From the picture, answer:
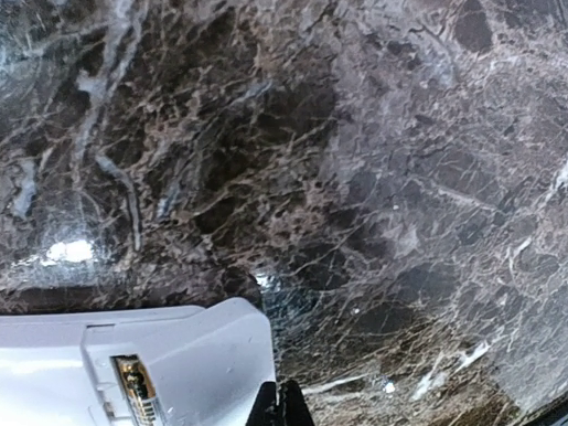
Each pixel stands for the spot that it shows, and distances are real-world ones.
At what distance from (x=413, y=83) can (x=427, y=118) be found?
11 mm

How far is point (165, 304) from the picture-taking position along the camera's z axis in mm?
98

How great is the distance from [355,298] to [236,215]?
0.05m

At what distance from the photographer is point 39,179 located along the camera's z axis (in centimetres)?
7.7

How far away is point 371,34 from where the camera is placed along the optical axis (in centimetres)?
8.6

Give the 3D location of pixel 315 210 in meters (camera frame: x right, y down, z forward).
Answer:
(0.008, -0.001, 0.100)

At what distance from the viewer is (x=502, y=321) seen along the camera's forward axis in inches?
5.79

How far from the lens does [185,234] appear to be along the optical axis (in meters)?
0.09

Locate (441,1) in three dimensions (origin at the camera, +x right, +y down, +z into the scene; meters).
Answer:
(0.044, -0.058, 0.087)

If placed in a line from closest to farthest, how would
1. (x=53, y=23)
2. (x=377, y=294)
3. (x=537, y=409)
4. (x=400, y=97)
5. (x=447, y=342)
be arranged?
(x=53, y=23) < (x=400, y=97) < (x=377, y=294) < (x=447, y=342) < (x=537, y=409)

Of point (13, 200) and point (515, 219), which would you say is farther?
point (515, 219)

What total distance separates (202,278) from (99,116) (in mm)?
49

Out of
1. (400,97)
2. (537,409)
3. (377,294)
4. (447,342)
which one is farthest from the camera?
(537,409)

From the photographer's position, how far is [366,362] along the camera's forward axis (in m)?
0.13

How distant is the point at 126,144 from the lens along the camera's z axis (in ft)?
0.26

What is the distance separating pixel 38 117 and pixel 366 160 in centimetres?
8.3

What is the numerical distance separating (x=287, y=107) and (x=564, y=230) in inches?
5.51

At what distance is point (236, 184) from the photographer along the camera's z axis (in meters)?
0.09

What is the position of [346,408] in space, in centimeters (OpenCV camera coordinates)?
(2.5, 7.9, 13.7)

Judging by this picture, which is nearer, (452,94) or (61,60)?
(61,60)

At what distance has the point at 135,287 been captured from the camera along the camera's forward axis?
0.09 meters

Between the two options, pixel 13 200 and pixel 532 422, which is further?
pixel 532 422

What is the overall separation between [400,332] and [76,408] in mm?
109
